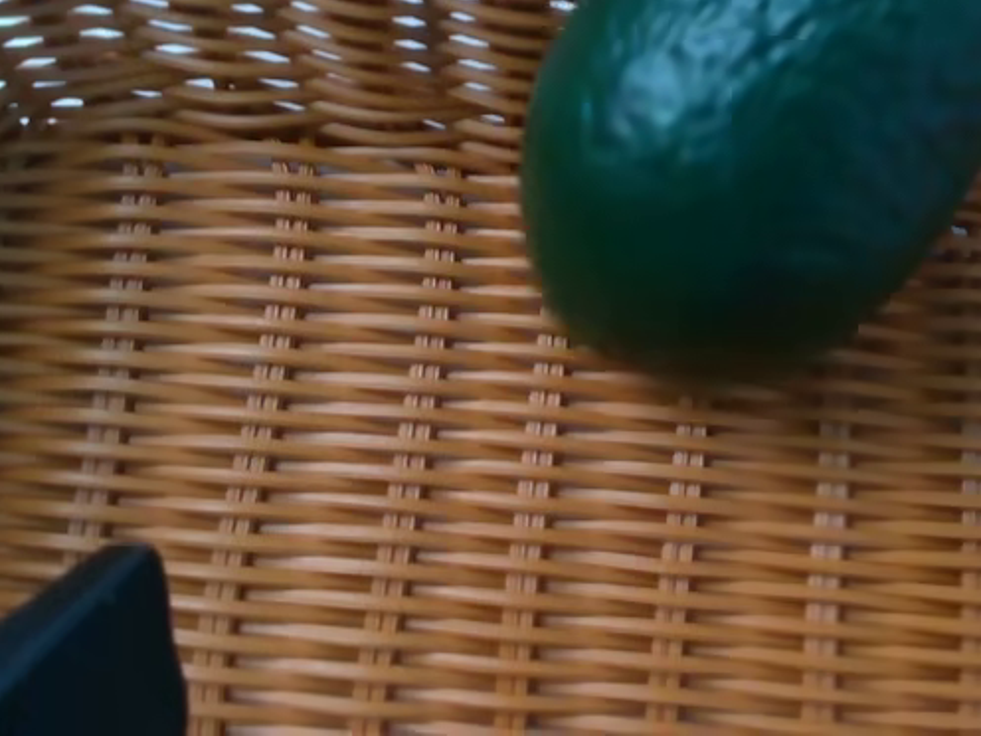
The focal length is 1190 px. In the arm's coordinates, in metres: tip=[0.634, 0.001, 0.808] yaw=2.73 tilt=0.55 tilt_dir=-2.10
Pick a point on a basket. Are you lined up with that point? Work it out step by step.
Basket: pixel (269, 359)
Where the gripper would land: (589, 524)
Gap right in the picture ≈ -0.058 m
Gap up in the picture ≈ 0.029 m
Picture right, in the arm's axes = (cos(yaw), sin(yaw)) = (cos(2.73), sin(2.73)) = (-0.916, 0.400)
Picture up, in the arm's axes = (-sin(yaw), cos(yaw)) = (-0.400, -0.916)
Move = gap right · picture right + gap up · picture up = -0.058 · (-0.916, 0.400) + 0.029 · (-0.400, -0.916) = (0.042, -0.050) m
New position = tip + move = (0.634, 0.001) + (0.042, -0.050) = (0.676, -0.049) m
Distance to move = √(0.042² + (-0.050)²) = 0.065 m
Lined up (within 0.02 m)? 0.065 ≥ 0.02, so no
